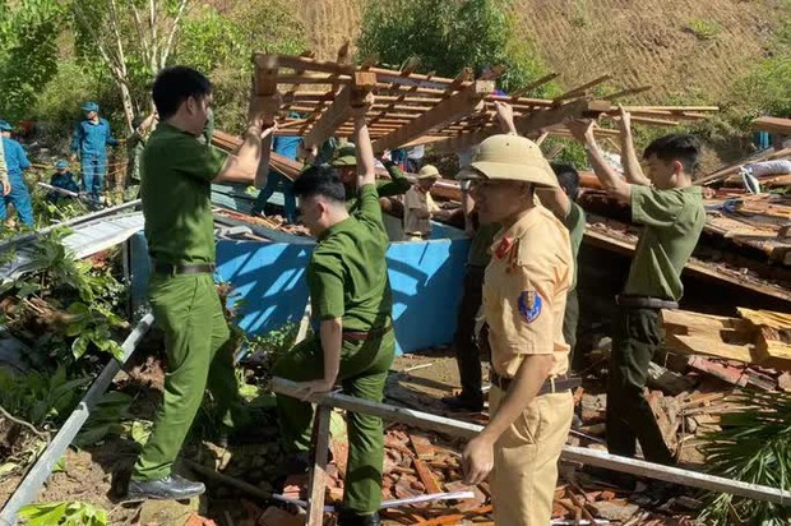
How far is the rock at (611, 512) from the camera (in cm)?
412.5
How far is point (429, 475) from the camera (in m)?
4.42
